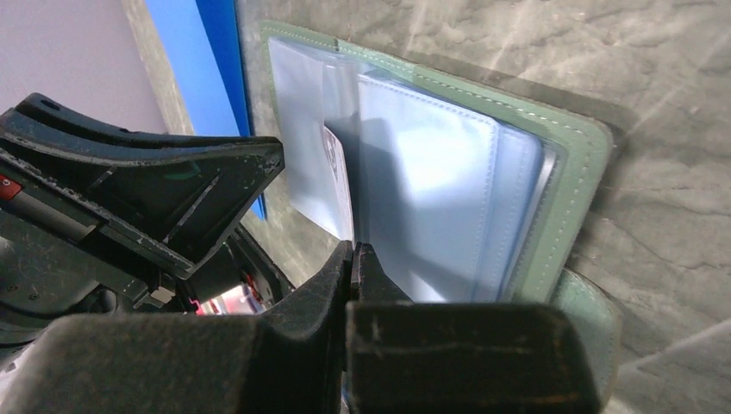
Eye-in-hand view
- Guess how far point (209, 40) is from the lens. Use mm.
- 210 mm.
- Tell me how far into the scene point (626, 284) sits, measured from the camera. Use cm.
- 9.0 cm.
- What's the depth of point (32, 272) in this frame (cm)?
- 16.3 cm.
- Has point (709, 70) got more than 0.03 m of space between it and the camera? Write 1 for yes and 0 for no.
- 1
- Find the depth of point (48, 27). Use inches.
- 18.1 in.
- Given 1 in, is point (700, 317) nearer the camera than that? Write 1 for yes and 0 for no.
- 0
